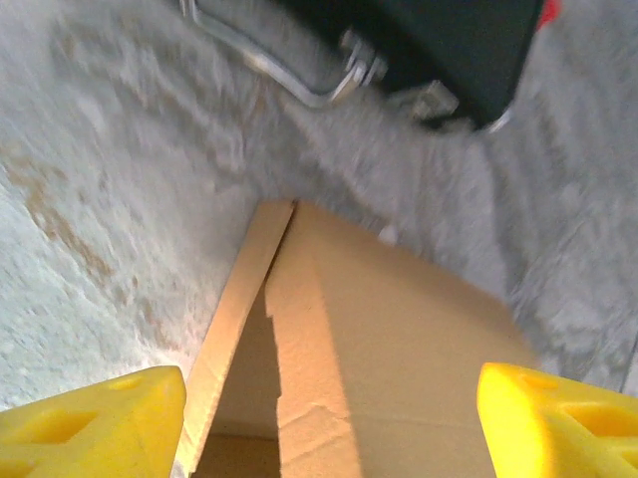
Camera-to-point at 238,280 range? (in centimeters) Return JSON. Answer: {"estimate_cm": 21.4}
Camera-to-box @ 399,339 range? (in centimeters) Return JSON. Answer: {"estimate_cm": 18.5}
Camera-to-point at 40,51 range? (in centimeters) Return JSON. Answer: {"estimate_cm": 16.5}
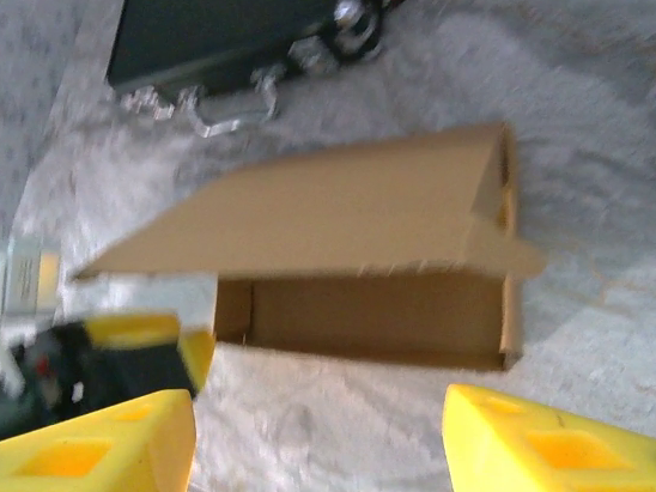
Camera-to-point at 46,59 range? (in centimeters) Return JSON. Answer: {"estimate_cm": 68.4}
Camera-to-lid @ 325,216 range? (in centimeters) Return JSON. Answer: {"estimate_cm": 22.6}
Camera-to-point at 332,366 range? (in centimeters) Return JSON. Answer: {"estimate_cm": 34.9}
